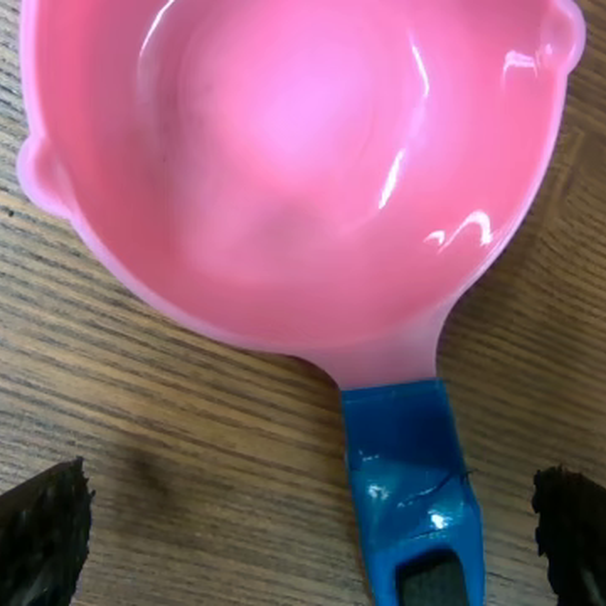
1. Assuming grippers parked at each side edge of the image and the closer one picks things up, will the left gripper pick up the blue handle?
No
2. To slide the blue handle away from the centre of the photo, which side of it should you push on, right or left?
Left
